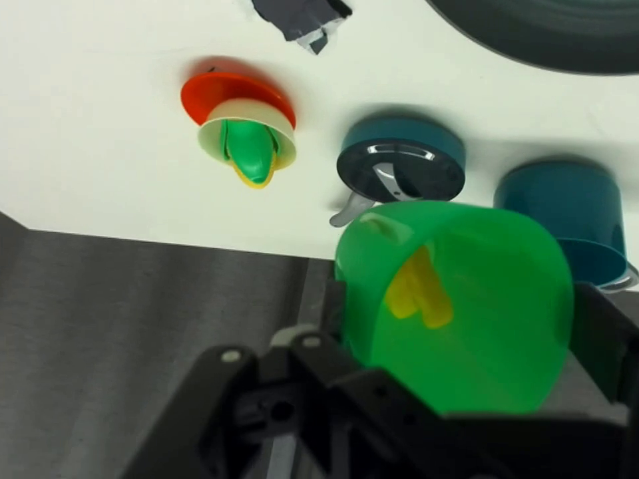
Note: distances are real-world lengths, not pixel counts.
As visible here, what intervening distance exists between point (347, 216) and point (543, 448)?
42.3 cm

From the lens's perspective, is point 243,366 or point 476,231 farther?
point 476,231

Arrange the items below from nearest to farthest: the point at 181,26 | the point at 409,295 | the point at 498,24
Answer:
the point at 409,295 → the point at 498,24 → the point at 181,26

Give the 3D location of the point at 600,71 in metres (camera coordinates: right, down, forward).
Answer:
(0.163, -0.098, 0.271)

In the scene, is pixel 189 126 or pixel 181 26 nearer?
pixel 181 26

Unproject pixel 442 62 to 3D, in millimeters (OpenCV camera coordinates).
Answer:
(86, -124, 335)

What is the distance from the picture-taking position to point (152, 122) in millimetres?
471

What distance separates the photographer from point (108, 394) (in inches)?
47.78

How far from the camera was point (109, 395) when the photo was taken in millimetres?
1213

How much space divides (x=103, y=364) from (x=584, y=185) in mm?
1191

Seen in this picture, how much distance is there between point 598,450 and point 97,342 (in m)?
1.35

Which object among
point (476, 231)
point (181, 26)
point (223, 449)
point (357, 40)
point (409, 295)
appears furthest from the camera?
point (181, 26)

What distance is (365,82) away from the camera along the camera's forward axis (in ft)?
1.20

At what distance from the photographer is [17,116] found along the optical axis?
0.51m

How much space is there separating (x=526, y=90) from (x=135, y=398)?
1143mm

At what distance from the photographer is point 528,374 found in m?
0.16

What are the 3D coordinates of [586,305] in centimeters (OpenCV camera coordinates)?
(7.8, 1.9, 13.6)

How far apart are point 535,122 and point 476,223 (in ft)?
0.81

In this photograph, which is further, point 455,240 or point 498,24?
point 498,24

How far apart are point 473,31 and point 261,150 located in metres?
0.18

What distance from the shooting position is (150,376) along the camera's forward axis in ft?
3.97

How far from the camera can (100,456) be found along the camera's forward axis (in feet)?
3.81

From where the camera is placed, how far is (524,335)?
0.540 feet
